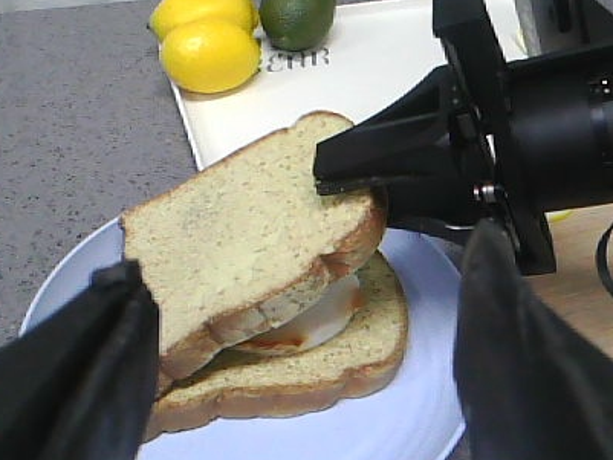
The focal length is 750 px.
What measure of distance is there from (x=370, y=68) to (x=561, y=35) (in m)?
0.310

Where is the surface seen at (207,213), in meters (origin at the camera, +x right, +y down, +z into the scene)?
(-0.047, -0.008, 0.357)

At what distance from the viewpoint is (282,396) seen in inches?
14.18

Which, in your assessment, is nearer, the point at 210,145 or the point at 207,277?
the point at 207,277

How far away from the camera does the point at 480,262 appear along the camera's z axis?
0.360ft

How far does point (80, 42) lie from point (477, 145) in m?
0.477

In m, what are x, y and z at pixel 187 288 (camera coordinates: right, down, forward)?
(-0.052, 0.025, 0.336)

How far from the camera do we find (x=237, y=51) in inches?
22.22

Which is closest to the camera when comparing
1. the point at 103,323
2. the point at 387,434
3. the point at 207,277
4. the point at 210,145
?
the point at 103,323

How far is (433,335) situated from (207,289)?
13.1 cm

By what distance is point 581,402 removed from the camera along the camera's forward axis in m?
0.080

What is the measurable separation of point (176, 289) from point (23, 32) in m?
0.440

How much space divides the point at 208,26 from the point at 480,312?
1.617 ft

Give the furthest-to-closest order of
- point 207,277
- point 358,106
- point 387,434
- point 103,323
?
point 358,106 > point 387,434 > point 207,277 > point 103,323

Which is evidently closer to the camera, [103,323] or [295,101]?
[103,323]

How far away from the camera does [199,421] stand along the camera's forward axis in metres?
0.362

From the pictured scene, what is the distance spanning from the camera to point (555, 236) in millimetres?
445

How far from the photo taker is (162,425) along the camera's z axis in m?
0.357

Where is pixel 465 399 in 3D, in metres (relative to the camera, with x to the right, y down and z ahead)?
(0.023, 0.025, 0.114)

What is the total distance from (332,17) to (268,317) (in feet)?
1.224

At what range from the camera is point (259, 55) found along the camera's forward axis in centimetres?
59.0

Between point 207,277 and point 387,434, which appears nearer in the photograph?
point 207,277

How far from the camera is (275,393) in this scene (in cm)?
35.9
